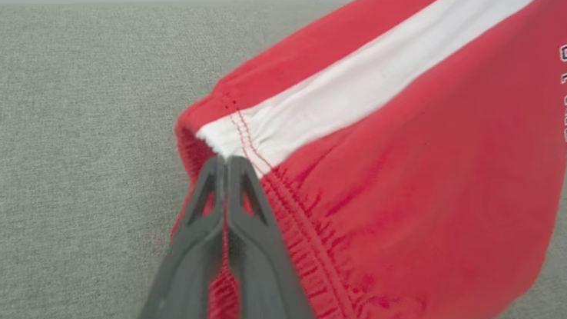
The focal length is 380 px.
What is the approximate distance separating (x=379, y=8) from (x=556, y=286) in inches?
7.73

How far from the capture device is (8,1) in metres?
0.379

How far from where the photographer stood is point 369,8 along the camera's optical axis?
0.131 metres

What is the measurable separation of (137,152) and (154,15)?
0.144m

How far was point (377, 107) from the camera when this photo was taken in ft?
0.419

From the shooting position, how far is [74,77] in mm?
222

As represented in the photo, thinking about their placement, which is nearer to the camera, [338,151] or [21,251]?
[338,151]

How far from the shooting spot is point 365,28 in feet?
0.418

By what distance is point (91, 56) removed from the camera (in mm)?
238

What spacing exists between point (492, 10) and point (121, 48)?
219 mm

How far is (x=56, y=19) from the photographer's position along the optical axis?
0.258 meters

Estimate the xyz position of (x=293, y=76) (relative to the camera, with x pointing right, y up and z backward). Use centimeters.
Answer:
(0.3, 2.5, -11.3)

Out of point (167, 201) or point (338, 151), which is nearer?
point (338, 151)

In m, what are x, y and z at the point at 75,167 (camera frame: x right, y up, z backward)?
(-0.110, -0.005, -0.187)

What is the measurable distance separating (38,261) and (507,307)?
0.767ft

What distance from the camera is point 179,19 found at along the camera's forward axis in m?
0.291

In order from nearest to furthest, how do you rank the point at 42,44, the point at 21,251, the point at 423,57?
the point at 423,57, the point at 21,251, the point at 42,44

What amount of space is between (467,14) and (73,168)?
194 mm

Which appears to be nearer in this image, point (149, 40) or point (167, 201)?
point (167, 201)

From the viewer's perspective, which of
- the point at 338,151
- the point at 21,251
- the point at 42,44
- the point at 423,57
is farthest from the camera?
the point at 42,44

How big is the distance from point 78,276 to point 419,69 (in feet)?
0.539

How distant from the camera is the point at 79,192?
0.181 m

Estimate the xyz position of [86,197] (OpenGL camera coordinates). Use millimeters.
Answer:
(-100, -20, -181)
